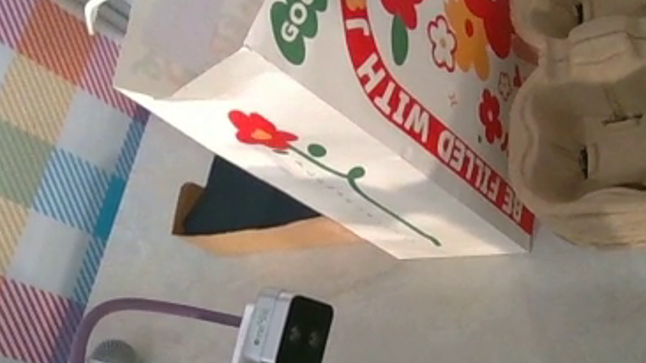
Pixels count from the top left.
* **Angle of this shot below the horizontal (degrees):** 40
